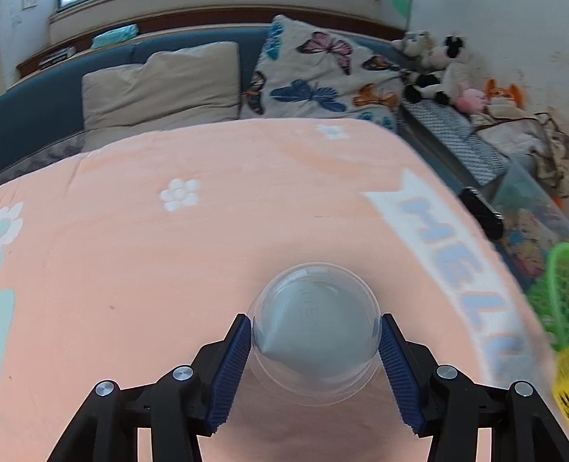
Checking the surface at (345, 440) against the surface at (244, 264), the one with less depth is the surface at (345, 440).
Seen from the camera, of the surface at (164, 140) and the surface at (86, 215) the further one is the surface at (164, 140).
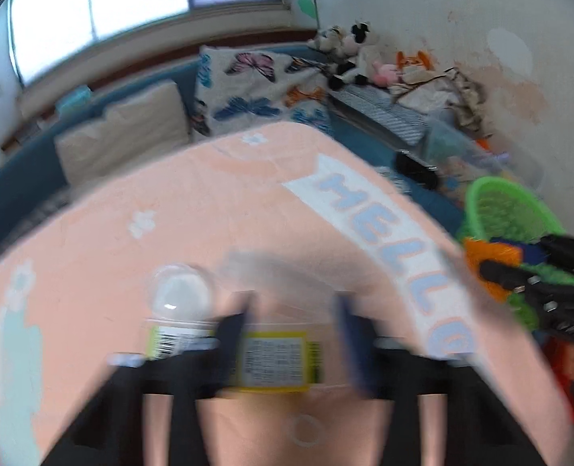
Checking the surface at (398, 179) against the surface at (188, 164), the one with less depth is the surface at (188, 164).
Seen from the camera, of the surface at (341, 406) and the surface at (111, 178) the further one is the surface at (111, 178).
